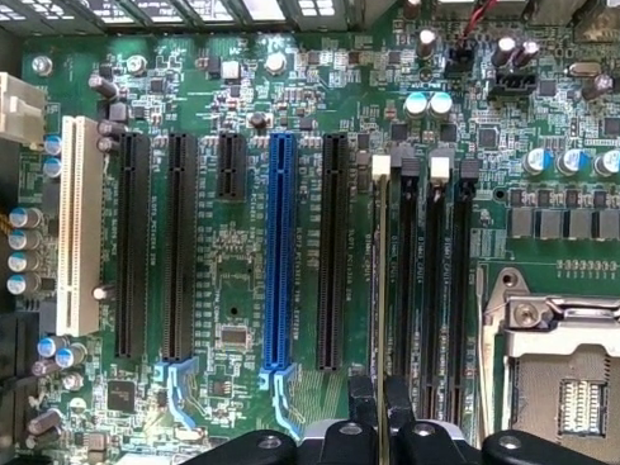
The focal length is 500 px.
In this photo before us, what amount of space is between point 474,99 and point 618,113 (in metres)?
0.05

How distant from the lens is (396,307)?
18.9 cm

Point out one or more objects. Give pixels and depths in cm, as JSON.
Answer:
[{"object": "motherboard", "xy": [235, 295], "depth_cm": 20.1}, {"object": "ram", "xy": [382, 308], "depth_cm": 18.8}]

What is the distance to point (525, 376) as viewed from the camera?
0.18 m

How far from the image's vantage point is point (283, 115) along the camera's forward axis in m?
0.20

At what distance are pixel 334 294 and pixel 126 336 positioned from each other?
83 mm

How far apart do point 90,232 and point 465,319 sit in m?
0.15

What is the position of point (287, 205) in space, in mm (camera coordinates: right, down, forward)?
(-8, -10, 190)

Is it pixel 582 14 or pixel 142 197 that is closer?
pixel 582 14

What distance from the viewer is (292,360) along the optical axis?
0.648ft

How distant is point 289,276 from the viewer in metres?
0.19

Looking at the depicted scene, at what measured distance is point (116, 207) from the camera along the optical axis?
20.9cm

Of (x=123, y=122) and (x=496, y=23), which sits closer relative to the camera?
(x=496, y=23)

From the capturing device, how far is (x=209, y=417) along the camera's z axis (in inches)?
7.94

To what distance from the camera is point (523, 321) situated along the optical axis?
0.586 feet

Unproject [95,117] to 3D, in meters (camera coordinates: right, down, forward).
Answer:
(-0.088, -0.047, 0.211)

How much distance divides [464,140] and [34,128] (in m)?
0.17
